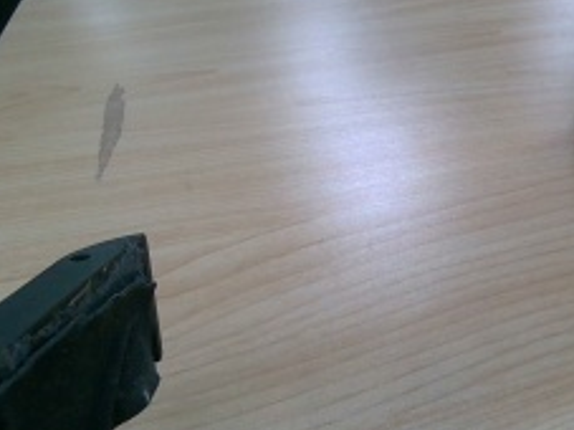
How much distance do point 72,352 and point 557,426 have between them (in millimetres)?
114

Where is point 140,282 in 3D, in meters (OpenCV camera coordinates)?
(-0.022, 0.010, 0.087)

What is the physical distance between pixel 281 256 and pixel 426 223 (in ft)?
0.175

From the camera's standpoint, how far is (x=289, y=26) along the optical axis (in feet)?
1.207

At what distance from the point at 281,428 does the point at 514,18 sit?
1.067ft

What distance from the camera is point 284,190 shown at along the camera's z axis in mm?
219

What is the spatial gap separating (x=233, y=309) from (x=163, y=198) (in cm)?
7.0

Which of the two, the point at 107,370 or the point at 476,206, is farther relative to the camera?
the point at 476,206

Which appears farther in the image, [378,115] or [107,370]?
[378,115]

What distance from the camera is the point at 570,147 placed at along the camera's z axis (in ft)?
0.740

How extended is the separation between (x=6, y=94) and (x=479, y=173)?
0.245m

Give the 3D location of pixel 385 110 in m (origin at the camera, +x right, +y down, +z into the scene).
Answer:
(0.048, -0.051, 0.266)

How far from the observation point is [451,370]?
0.144 m

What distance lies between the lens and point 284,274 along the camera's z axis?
7.15 inches

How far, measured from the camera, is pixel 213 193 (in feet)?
0.731

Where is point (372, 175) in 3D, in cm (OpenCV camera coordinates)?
(3.5, -1.6, 22.3)

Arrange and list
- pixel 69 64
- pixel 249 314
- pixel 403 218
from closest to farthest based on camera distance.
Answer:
pixel 249 314, pixel 403 218, pixel 69 64

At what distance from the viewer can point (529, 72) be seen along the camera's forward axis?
28.9 centimetres

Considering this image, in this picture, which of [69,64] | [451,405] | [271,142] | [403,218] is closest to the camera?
[451,405]

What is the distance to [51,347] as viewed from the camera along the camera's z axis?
0.067 meters

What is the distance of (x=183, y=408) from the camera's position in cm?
14.5

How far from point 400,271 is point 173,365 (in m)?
0.075

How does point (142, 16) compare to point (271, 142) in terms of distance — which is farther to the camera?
point (142, 16)
